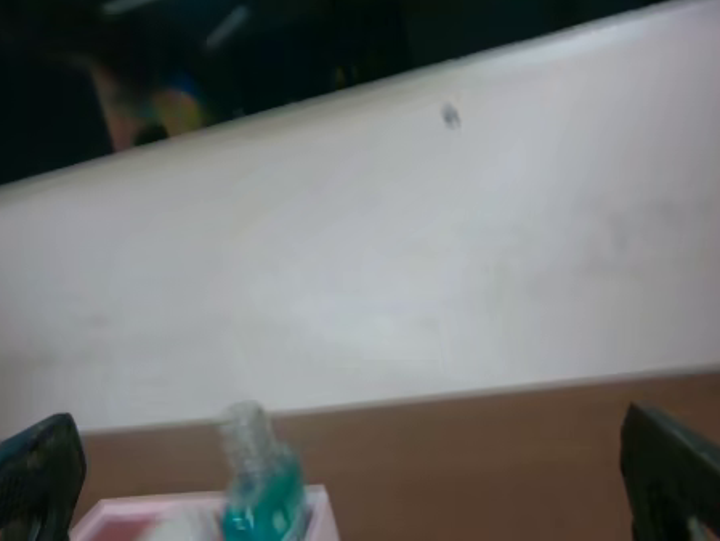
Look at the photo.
how much further does the gripper need to advance to be level with the blue mouthwash bottle at pixel (265, 516)
A. 66 millimeters B. 142 millimeters
B

From the wrist cam's point of view, where is the blue mouthwash bottle at pixel (265, 516) relative to the gripper's aim, horizontally and vertically?
A. 39 millimeters left / 200 millimeters up B. 39 millimeters right / 200 millimeters down C. 39 millimeters right / 200 millimeters up D. 39 millimeters left / 200 millimeters down
D

